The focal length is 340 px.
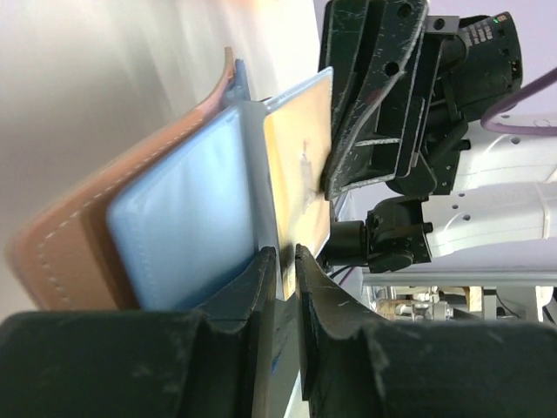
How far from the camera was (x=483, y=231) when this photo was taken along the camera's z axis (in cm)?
38.0

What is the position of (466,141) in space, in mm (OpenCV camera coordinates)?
(163, -61, 300)

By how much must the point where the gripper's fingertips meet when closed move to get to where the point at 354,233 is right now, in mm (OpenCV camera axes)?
(95, 13, 305)

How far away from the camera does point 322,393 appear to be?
0.065 m

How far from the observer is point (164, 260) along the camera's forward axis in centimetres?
8.4

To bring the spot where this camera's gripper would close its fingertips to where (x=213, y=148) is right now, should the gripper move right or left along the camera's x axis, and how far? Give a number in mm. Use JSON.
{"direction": "left", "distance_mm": 21}

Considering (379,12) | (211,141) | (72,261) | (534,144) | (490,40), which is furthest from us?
(534,144)

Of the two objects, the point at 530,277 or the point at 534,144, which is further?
the point at 530,277

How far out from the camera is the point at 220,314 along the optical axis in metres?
0.075

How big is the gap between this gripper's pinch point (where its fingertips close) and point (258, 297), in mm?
61

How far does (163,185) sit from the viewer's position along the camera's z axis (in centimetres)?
8.1

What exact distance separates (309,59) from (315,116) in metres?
0.431

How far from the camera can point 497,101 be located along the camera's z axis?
0.858 ft

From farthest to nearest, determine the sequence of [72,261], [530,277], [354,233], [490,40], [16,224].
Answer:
[530,277] > [354,233] > [490,40] > [16,224] > [72,261]

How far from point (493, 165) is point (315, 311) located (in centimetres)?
30.0

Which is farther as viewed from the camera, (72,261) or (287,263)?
(287,263)

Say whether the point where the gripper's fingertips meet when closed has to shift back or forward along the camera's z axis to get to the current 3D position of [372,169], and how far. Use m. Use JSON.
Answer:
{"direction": "forward", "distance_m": 0.067}

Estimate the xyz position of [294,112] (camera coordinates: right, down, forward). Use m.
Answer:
(0.004, -0.035, 0.124)

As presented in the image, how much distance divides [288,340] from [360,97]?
0.878 ft

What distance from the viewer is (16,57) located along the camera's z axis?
129 mm

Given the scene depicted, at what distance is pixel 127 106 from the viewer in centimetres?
17.8

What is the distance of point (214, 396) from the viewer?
0.156 feet

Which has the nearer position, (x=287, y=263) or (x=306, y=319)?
(x=306, y=319)

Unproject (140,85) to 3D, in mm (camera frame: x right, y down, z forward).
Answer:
(-79, -69, 188)

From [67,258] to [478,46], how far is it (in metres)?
0.287

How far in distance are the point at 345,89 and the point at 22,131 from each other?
0.487 ft

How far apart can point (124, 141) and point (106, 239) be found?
4.65 inches
